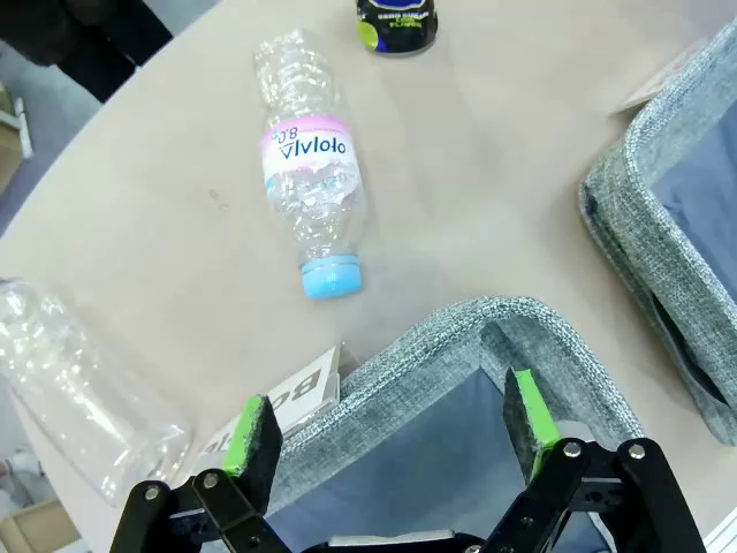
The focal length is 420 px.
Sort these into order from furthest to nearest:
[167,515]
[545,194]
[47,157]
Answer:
1. [47,157]
2. [545,194]
3. [167,515]

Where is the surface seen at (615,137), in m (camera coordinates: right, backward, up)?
(0.167, -0.236, 0.098)

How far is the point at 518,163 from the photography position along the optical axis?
0.245 meters

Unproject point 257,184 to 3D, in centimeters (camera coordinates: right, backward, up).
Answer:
(-7.5, -27.0, 6.6)

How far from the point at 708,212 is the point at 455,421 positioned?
22.2 cm

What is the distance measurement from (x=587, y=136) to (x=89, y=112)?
1850 mm

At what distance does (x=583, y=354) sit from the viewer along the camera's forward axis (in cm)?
15.4

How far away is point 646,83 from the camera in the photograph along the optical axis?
0.235 metres

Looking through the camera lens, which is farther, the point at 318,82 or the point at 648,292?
the point at 318,82

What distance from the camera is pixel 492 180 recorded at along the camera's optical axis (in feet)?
0.810

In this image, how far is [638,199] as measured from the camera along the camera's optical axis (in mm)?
152

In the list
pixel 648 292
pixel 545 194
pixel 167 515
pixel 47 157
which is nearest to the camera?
pixel 167 515

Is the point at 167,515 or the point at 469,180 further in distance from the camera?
the point at 469,180

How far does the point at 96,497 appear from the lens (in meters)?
0.270

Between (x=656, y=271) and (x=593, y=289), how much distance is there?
2.51 inches

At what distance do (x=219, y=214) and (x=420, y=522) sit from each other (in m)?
0.241

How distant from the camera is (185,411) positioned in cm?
26.3

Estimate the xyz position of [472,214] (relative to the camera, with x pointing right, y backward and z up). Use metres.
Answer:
(0.063, -0.247, 0.041)

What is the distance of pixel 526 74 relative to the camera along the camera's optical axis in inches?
9.82

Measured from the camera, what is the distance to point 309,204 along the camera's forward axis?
9.10 inches

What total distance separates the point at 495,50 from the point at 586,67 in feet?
0.224

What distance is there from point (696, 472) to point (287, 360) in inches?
11.75

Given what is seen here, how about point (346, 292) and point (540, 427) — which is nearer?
point (540, 427)
